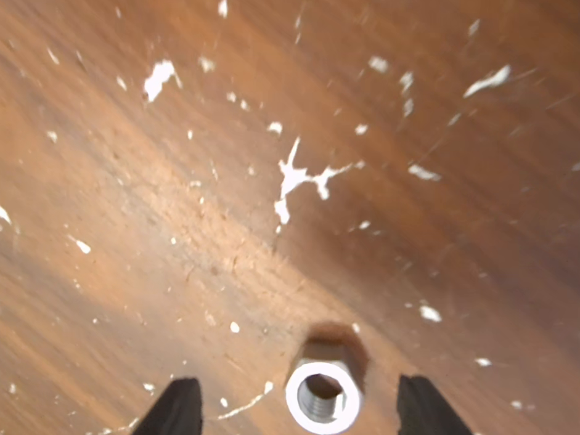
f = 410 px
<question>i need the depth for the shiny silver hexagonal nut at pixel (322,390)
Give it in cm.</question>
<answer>Approximately 14.1 centimetres</answer>
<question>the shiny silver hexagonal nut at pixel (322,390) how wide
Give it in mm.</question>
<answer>Approximately 24 millimetres</answer>
